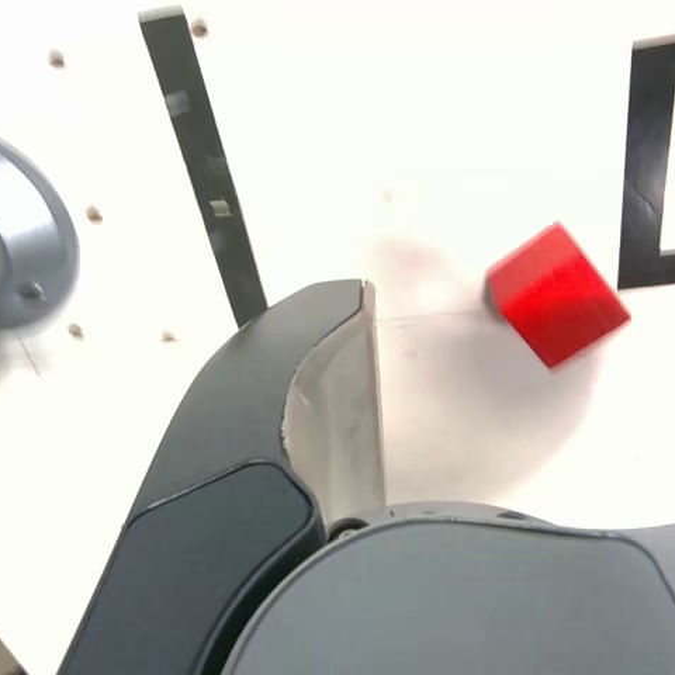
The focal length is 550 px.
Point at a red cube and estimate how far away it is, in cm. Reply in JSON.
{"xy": [557, 293], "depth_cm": 22.4}
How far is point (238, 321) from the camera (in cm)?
28.5
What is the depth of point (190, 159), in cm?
24.5
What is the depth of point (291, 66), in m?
0.224
